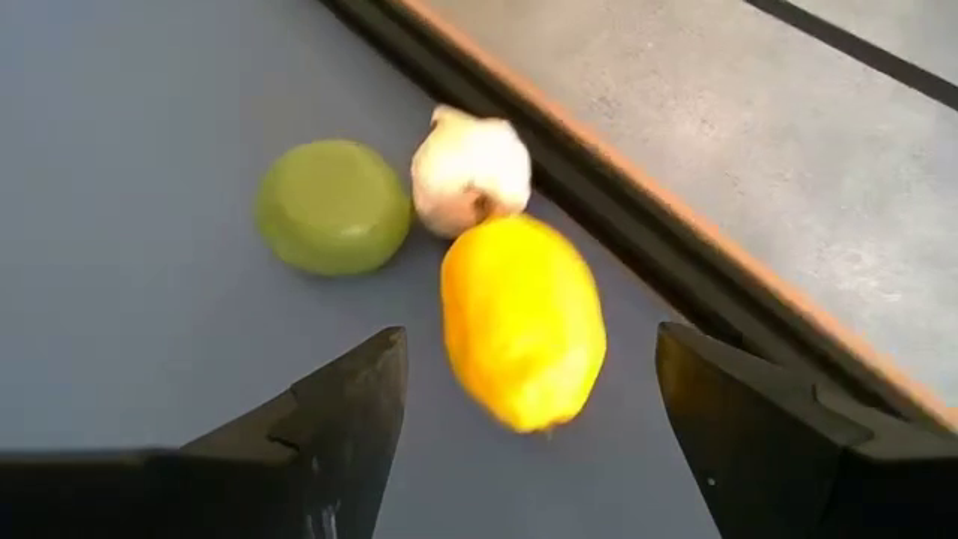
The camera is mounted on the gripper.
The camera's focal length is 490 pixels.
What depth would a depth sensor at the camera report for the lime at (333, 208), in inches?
6.5
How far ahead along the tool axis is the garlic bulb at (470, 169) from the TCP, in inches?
2.7
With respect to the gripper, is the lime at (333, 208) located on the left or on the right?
left
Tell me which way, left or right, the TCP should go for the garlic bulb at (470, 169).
left
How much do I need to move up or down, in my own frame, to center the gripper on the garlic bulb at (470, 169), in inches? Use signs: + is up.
1.2
